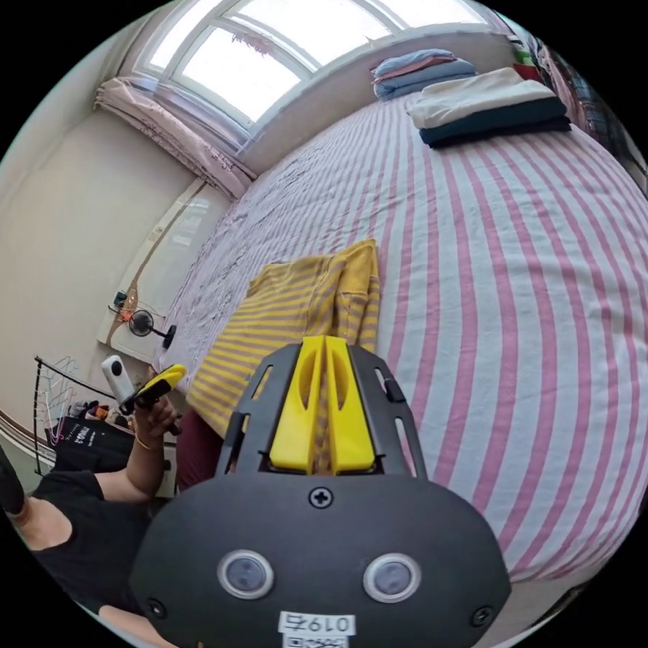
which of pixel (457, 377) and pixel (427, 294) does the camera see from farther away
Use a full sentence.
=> Given pixel (457, 377) and pixel (427, 294), the farther one from the lens is pixel (427, 294).
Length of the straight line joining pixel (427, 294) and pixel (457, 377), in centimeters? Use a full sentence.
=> The distance from pixel (427, 294) to pixel (457, 377) is 11.9 cm.
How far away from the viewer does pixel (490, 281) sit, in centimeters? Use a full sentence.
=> Pixel (490, 281) sits 19.9 cm from the camera.
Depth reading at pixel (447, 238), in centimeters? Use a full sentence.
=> Pixel (447, 238) lies at roughly 26.8 cm from the camera.
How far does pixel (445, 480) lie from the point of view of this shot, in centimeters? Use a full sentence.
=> In this image, the depth of pixel (445, 480) is roughly 14.2 cm.
